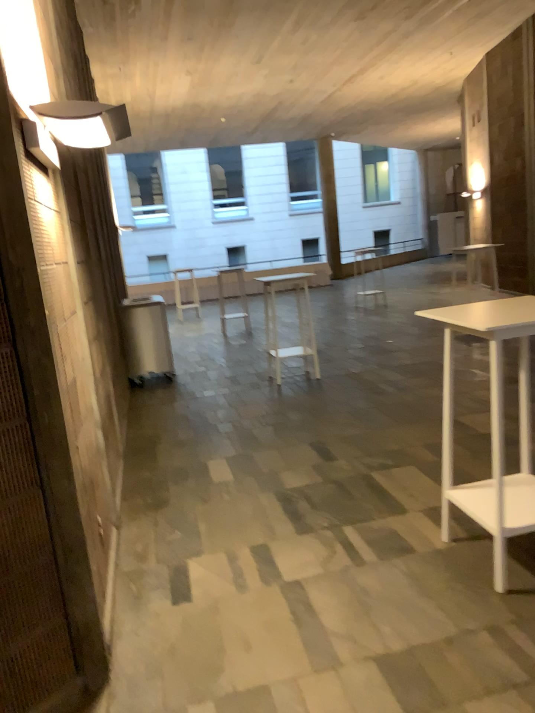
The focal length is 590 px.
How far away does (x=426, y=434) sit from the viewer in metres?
4.42

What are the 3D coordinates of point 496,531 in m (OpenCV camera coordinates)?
(0.99, 0.79, 2.55)

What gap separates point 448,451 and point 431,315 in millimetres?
860

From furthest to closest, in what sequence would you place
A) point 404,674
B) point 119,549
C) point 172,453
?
point 172,453, point 119,549, point 404,674

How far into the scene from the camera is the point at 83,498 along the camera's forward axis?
94.6 inches

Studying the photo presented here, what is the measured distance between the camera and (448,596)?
254 cm

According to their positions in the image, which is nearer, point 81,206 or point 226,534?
point 226,534

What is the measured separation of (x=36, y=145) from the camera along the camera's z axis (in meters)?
2.15

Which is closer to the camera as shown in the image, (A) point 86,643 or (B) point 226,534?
(A) point 86,643

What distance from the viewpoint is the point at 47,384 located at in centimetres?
202

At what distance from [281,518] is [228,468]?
92 centimetres

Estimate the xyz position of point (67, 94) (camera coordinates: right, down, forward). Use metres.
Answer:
(-1.24, -1.58, 3.68)

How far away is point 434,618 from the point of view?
7.89 ft

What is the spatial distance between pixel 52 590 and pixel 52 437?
1.84ft

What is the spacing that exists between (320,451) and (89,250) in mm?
2256

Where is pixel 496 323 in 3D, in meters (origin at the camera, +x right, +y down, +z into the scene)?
(0.93, -0.10, 2.38)

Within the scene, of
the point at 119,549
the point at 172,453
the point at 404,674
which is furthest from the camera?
the point at 172,453

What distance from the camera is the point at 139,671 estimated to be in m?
2.29

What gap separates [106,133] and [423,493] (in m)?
2.60

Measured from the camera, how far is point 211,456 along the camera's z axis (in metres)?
4.51

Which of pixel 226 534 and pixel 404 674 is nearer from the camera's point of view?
pixel 404 674

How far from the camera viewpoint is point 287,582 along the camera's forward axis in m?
2.78

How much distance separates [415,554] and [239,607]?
2.94 ft
